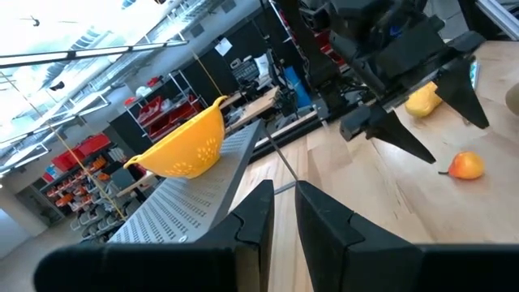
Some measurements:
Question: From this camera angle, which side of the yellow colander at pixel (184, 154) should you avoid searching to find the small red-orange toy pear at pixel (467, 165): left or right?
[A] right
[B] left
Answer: B

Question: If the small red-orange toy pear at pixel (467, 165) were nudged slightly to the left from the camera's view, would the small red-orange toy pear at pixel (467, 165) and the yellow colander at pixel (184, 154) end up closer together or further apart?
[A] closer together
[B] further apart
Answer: A

